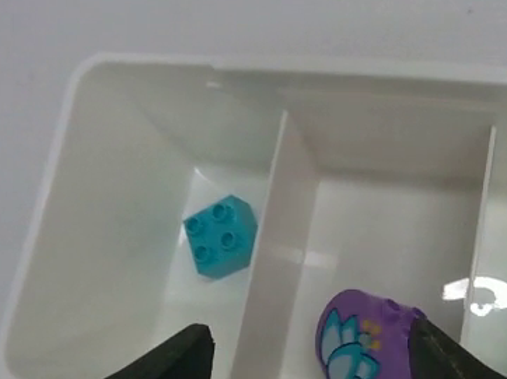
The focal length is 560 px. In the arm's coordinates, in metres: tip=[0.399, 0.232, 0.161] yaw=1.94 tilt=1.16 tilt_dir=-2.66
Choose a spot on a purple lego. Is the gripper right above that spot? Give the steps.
Purple lego: at (362, 327)
Going straight down, the gripper lands at: (365, 361)
Gap right in the picture ≈ -0.001 m
Gap up in the picture ≈ 0.014 m
Picture right, in the arm's axes = (cos(yaw), sin(yaw)) = (cos(1.94), sin(1.94)) = (-0.361, 0.933)
Picture up, in the arm's axes = (-sin(yaw), cos(yaw)) = (-0.933, -0.361)
Move = gap right * picture right + gap up * picture up = -0.001 * (-0.361, 0.933) + 0.014 * (-0.933, -0.361) = (-0.013, -0.006) m
New position = tip + move = (0.399, 0.232) + (-0.013, -0.006) = (0.386, 0.226) m
Length of the move = sqrt((-0.013)^2 + (-0.006)^2) = 0.014 m
Lined up (within 0.02 m)? 0.014 < 0.02, so yes
